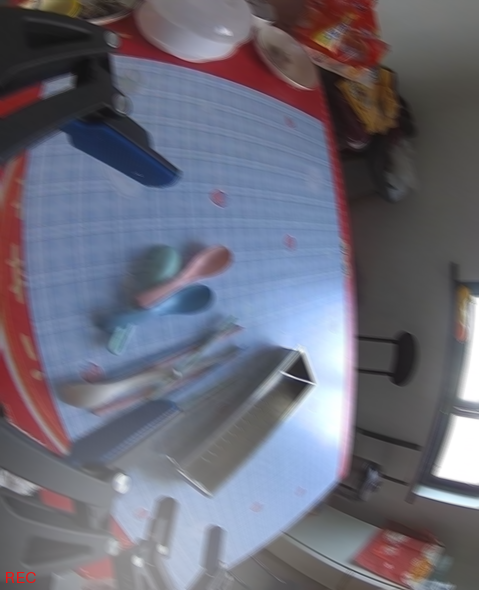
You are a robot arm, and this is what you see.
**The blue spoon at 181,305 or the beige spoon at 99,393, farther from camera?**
The blue spoon.

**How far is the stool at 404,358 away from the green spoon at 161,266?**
Approximately 45.0 inches.

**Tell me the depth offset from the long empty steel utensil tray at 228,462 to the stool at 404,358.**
Approximately 24.9 inches.

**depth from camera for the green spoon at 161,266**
Approximately 12.8 inches.

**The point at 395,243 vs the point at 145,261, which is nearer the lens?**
The point at 145,261.

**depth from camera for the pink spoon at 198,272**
Approximately 14.2 inches.

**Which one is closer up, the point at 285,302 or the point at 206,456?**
The point at 206,456.

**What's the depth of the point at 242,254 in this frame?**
Approximately 16.1 inches.

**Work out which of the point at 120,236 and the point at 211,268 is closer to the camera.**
The point at 120,236.

